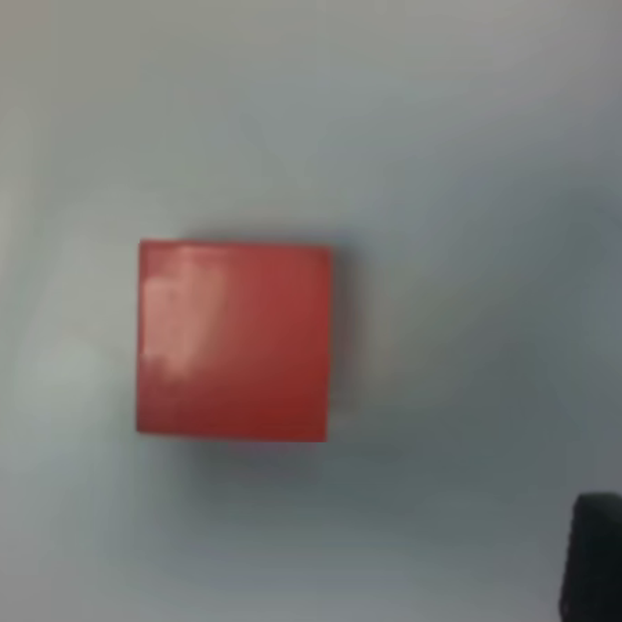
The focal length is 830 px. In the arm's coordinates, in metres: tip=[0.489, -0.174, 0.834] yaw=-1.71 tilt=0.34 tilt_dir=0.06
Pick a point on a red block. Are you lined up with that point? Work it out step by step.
Red block: at (234, 342)
Where the gripper would land: (268, 436)
Offset right in the picture ≈ -0.007 m
Offset up in the picture ≈ 0.026 m
Picture right, in the arm's axes = (cos(yaw), sin(yaw)) = (cos(-1.71), sin(-1.71)) = (-0.139, -0.990)
Picture up, in the arm's axes = (-sin(yaw), cos(yaw)) = (0.990, -0.139)
Move = offset right × picture right + offset up × picture up = -0.007 × (-0.139, -0.990) + 0.026 × (0.990, -0.139) = (0.027, 0.003) m
Goal = tip + move = (0.489, -0.174) + (0.027, 0.003) = (0.516, -0.171) m
Distance to move = √(0.027² + 0.003²) = 0.027 m
Lined up (within 0.02 m)? 0.027 ≥ 0.02, so no
